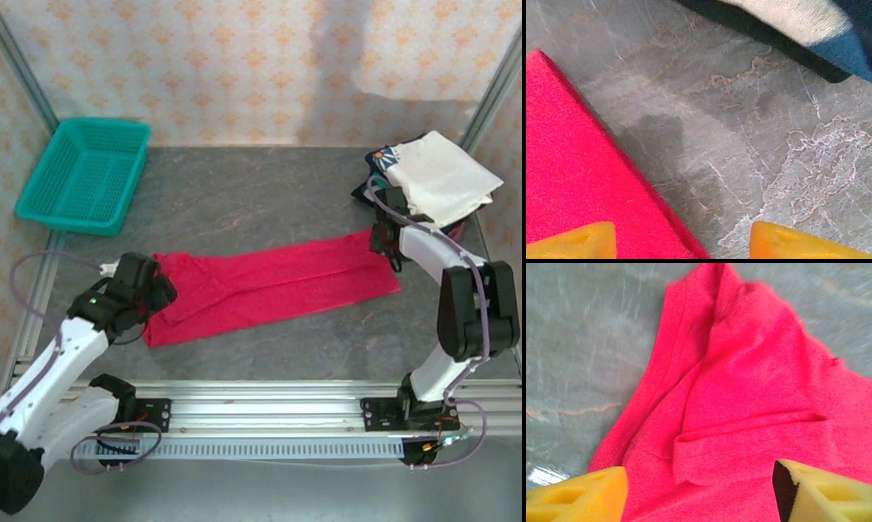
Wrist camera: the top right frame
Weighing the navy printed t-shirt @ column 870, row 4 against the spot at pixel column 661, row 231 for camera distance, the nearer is the navy printed t-shirt @ column 870, row 4.
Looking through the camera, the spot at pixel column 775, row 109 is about 0.160 m away.
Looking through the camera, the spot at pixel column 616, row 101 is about 0.148 m away.
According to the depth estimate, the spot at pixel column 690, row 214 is 0.152 m from the camera.
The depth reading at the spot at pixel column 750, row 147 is 0.157 m.
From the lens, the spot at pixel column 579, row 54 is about 0.146 m away.
